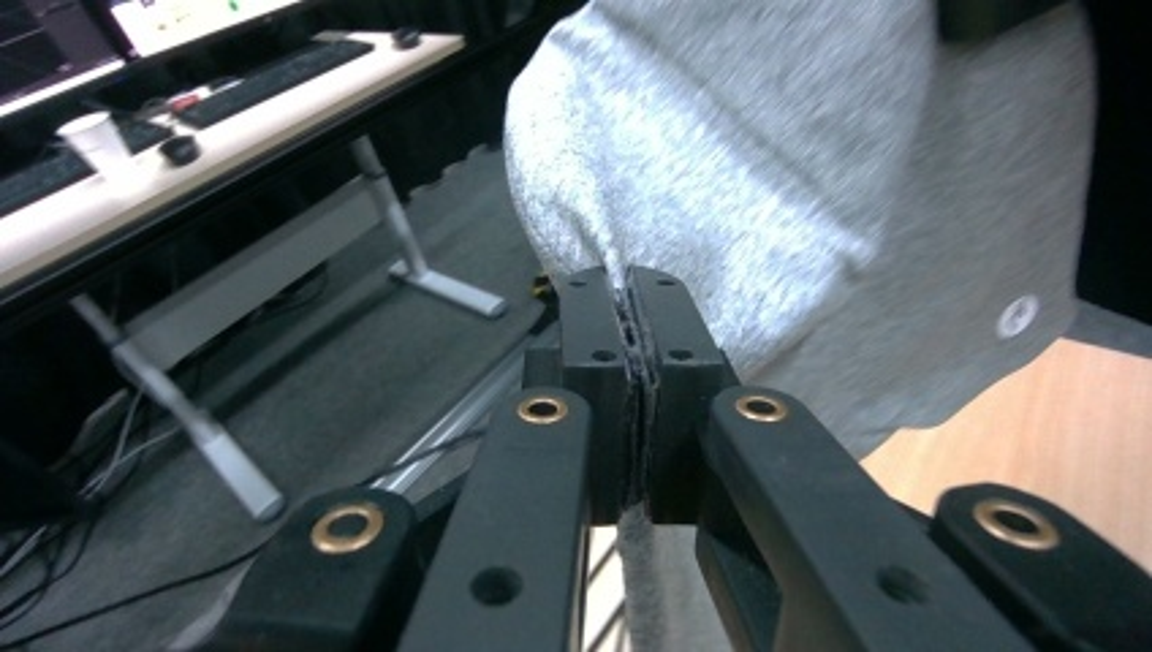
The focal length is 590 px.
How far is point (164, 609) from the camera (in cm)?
118.5
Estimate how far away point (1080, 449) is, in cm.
42.8
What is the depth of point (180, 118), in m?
1.152
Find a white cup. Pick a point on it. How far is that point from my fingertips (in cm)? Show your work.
Where the fingertips would meet: at (628, 336), depth ≈ 11.2 cm
White cup: at (93, 139), depth ≈ 95.2 cm
Ahead = object depth - fingertip depth = 95.2 - 11.2 = 84.0 cm
Right of the fingertips ≈ -79.5 cm
Down from the fingertips ≈ -30.6 cm
Total distance = √(ahead² + right² + down²) = √(84.0² + (-79.5)² + (-30.6)²) = 119.6 cm
